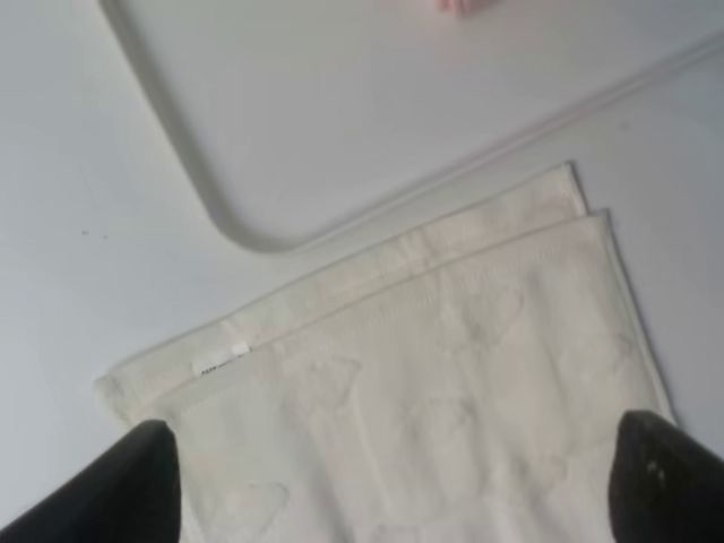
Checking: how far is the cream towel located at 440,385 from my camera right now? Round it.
Depth: 35 cm.
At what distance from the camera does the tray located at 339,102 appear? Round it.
About 34 cm.
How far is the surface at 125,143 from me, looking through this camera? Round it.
Around 33 cm.
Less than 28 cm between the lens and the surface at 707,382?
no
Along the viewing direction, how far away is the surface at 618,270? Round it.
The surface at 618,270 sits about 36 cm away.
